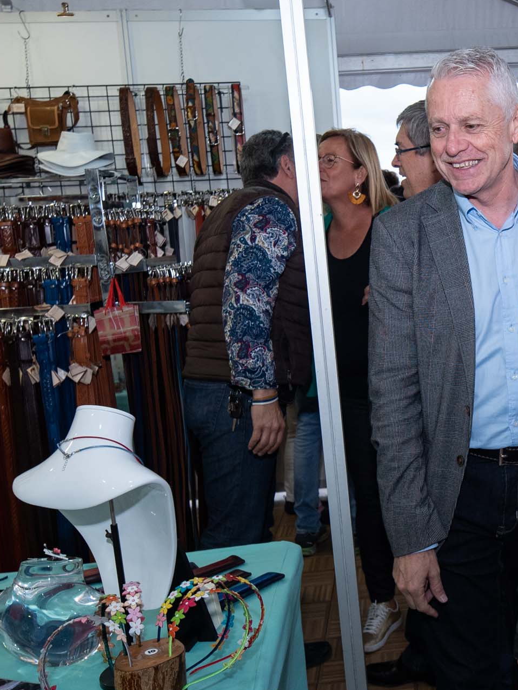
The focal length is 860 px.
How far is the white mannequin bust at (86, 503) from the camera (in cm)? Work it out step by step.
Opposite edges: (32, 467), (159, 605)
True size ~ 32.6 cm
Apparent size = sqrt((159 - 32)**2 + (605 - 467)**2) = 188 px
Distance = focal length * true size / apparent size = 860 * 32.6 / 188 = 149.1 cm
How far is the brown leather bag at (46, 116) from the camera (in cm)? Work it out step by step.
Opposite edges: (4, 119), (79, 119)
True size ~ 37.0 cm
Apparent size = 79 - 4 = 75 px
Distance = focal length * true size / apparent size = 860 * 37.0 / 75 = 424.3 cm
